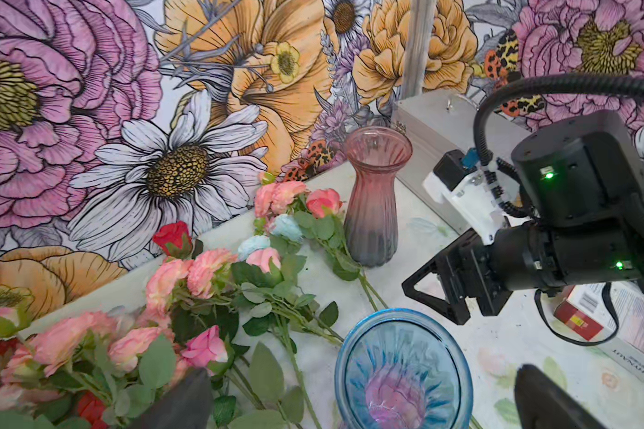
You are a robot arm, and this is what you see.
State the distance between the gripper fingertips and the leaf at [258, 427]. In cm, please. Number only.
32.8

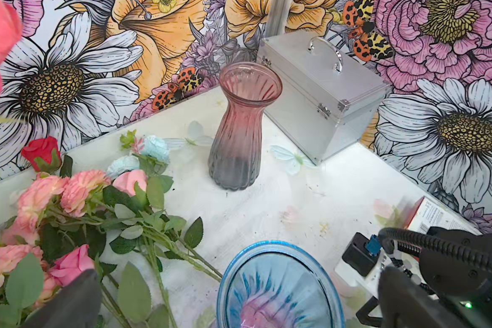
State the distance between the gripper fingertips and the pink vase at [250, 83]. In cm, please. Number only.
36.6

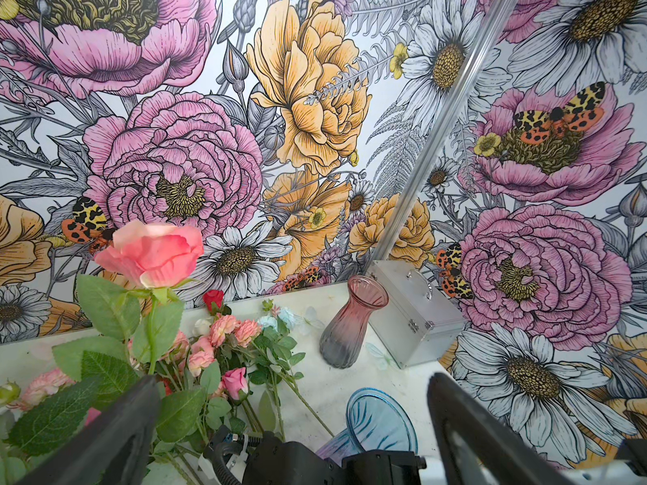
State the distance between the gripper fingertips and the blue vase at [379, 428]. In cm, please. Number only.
40.3

